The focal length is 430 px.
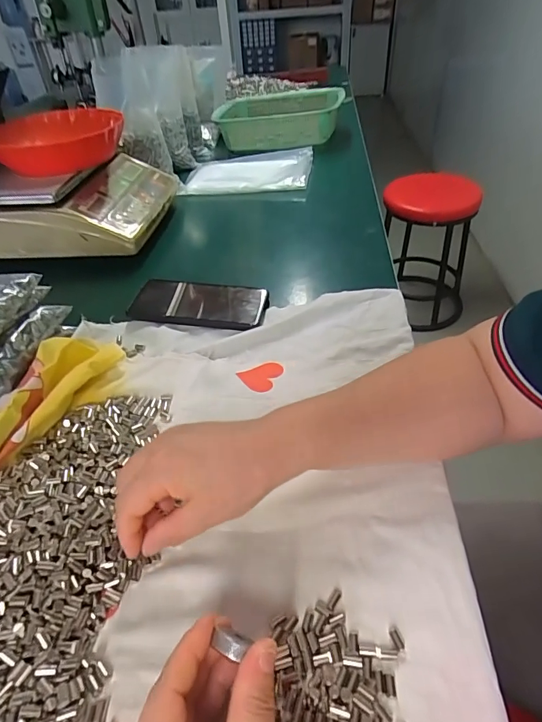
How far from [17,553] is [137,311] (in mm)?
300

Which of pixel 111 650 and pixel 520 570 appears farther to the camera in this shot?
pixel 520 570

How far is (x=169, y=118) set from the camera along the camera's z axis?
0.886m

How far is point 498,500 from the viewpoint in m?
0.495

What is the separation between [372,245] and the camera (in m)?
0.616

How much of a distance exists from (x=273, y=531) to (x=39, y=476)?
190 millimetres

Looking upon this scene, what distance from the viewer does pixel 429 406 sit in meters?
0.321

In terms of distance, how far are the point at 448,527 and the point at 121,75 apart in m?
0.907

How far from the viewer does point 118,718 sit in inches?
9.35

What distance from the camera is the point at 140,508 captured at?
261 millimetres

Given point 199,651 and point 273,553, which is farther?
point 273,553

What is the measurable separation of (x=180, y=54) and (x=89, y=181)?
18.44 inches

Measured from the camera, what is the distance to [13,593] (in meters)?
0.272

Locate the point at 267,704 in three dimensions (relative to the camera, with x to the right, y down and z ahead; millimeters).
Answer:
(-1, 156, 193)

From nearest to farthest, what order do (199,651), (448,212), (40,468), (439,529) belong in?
(199,651), (439,529), (40,468), (448,212)

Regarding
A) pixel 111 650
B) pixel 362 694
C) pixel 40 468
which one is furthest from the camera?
pixel 40 468

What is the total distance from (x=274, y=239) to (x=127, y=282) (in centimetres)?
24.2

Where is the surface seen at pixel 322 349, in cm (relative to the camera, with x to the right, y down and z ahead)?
(5.4, -1.2, 45.5)

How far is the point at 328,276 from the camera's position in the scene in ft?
1.848

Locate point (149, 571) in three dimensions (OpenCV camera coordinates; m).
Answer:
(-0.084, 0.146, 0.296)

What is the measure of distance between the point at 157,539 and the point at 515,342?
28.0cm

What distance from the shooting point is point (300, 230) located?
670 millimetres

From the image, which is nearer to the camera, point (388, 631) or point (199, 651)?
point (199, 651)
